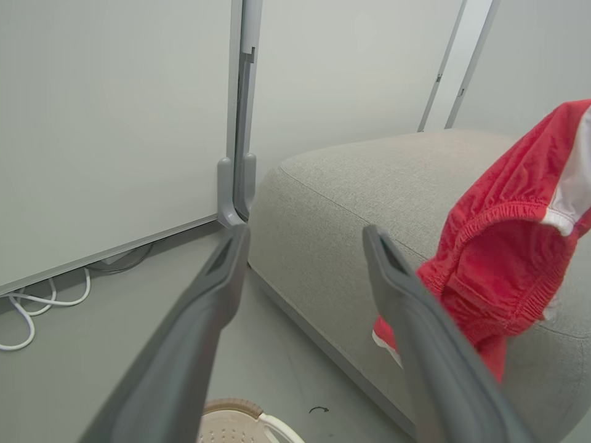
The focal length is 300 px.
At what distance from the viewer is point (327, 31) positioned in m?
0.795

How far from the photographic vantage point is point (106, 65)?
0.513m

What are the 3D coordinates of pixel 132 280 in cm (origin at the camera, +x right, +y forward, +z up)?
(-37.6, 72.2, -13.6)

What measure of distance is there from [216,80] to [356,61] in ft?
1.641

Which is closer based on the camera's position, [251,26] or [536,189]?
[536,189]

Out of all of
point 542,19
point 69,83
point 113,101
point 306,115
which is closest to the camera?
point 69,83

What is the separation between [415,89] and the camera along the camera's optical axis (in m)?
1.278

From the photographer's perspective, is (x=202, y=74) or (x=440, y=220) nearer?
(x=440, y=220)

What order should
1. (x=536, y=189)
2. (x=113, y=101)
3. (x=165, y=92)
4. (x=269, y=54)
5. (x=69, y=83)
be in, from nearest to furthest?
1. (x=536, y=189)
2. (x=69, y=83)
3. (x=113, y=101)
4. (x=165, y=92)
5. (x=269, y=54)

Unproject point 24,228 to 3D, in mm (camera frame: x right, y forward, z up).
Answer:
(-480, 548, -12)

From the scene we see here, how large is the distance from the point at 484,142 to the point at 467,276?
0.739m

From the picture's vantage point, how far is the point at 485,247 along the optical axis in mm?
239

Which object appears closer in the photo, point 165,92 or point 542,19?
point 165,92

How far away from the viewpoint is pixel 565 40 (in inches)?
38.28

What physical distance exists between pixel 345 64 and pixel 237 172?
1.566 feet

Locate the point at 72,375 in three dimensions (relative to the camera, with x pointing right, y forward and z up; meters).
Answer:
(-0.379, 0.528, -0.263)

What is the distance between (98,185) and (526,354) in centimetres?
72.3

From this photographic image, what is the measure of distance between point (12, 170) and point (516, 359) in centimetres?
75.1

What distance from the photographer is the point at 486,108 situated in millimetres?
1251

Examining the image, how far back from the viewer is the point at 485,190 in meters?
0.240

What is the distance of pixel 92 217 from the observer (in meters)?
0.624

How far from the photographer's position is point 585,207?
19.0 cm

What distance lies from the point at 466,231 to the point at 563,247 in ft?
0.215
